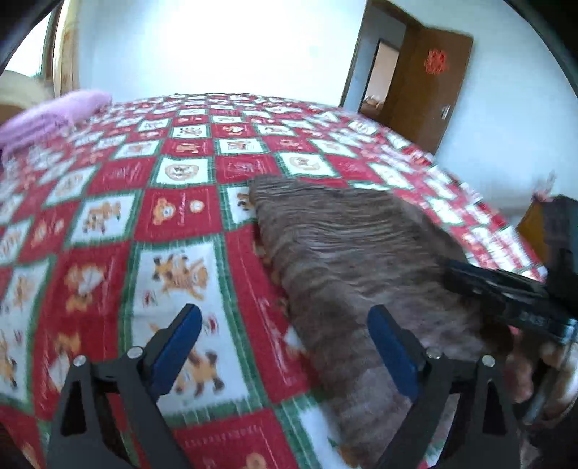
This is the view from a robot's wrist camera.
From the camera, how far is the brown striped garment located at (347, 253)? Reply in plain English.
The camera depth at the brown striped garment located at (347, 253) is 7.8 in.
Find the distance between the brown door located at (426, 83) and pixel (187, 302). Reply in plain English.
The brown door located at (426, 83) and pixel (187, 302) sit about 113.0 in from each other.
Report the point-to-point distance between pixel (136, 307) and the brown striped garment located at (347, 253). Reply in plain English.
Measured in 3D, the distance from pixel (136, 307) to the brown striped garment located at (347, 253) is 7.4 in.
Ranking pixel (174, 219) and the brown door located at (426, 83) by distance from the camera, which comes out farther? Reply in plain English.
For pixel (174, 219) versus the brown door located at (426, 83), the deeper object is the brown door located at (426, 83).
